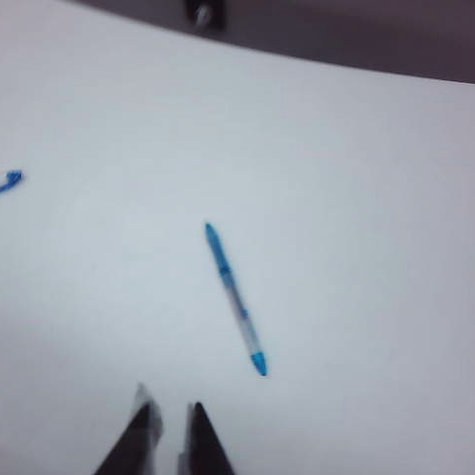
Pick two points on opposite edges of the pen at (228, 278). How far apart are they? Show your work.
True size ≈ 13.7 cm
Endpoints: (207, 222), (265, 376)
Size in pixels = √((265 − 207)² + (376 − 222)²) = 165 px
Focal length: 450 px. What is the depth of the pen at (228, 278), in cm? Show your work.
Distance from the camera = focal length × true size ÷ size in pixels = 450 × 13.7 ÷ 165 = 37.4 cm
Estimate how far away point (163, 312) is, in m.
0.37
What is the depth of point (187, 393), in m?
0.35
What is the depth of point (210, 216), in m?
0.40
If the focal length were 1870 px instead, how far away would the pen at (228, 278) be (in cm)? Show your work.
Distance from the camera = focal length × true size ÷ size in pixels = 1870 × 13.7 ÷ 165 = 155.3 cm
